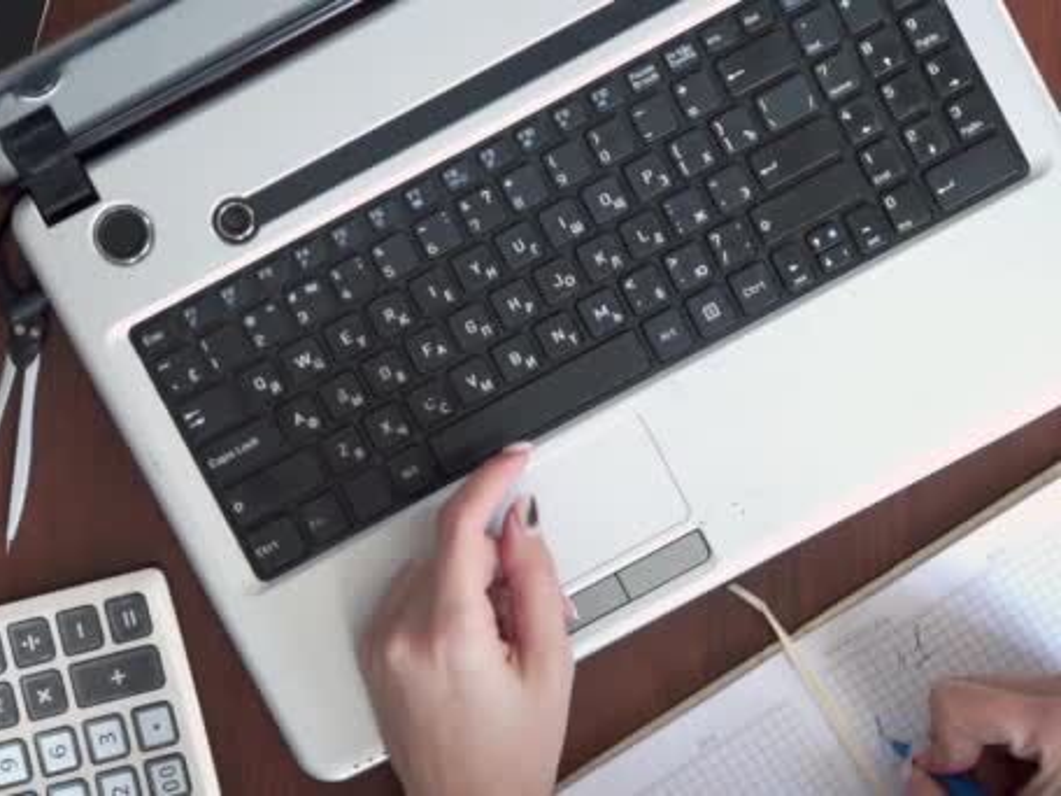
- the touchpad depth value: 34.1 in
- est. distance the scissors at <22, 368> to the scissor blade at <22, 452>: 1.4 in
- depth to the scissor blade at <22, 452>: 35.1 in
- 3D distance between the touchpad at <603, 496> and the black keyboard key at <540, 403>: 1.8 in
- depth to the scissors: 35.1 in
